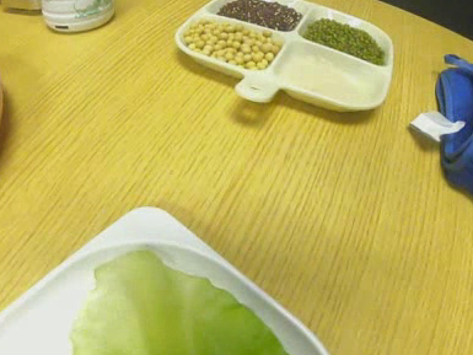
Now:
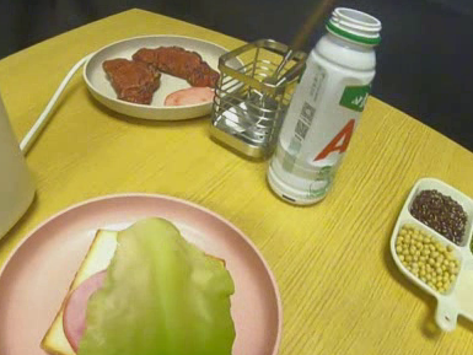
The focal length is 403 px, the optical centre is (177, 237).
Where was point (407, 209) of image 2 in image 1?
[206, 9]
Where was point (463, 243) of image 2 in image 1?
[290, 31]
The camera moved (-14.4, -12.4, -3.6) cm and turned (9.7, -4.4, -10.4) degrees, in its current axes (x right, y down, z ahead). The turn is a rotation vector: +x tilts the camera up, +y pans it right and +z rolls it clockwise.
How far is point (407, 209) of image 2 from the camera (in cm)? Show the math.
Match in image 1: (206, 9)
Lens distortion: too large to triangulate
Depth: about 34.6 cm
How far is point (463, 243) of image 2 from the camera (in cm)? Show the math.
Match in image 1: (290, 31)
Lens distortion: too large to triangulate
Depth: about 32.2 cm
